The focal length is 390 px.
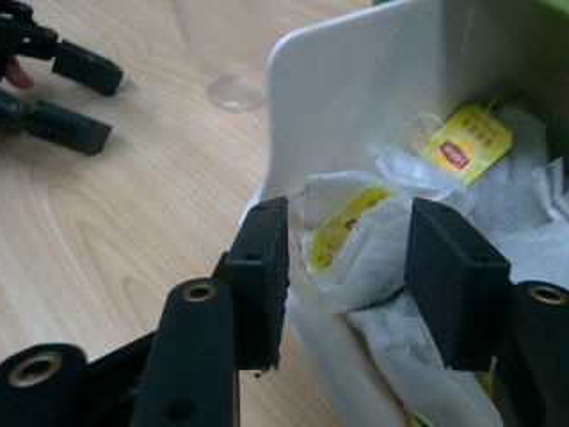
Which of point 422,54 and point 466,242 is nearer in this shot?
point 466,242

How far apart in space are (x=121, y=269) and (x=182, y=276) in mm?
32

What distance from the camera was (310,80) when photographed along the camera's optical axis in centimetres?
11.4

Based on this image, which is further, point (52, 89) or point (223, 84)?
point (52, 89)

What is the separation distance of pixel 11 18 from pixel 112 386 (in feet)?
0.903

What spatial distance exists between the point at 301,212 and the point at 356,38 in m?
0.064

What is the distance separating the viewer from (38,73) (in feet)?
1.031

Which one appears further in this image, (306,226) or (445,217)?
(306,226)

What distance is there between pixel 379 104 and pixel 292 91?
0.037 metres

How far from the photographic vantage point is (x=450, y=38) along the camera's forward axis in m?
0.126

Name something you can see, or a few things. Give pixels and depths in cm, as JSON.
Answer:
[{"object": "tea bag", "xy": [360, 244], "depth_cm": 12.0}]

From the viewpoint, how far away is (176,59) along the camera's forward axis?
31.5 centimetres

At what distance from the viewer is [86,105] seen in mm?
287

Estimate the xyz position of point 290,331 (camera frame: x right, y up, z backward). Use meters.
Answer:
(0.003, -0.053, -0.174)

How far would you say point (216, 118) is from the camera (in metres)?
0.268

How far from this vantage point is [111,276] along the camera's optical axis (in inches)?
7.86

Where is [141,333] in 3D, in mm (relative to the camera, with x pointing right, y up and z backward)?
(-65, -55, -180)

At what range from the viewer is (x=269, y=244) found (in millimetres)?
78
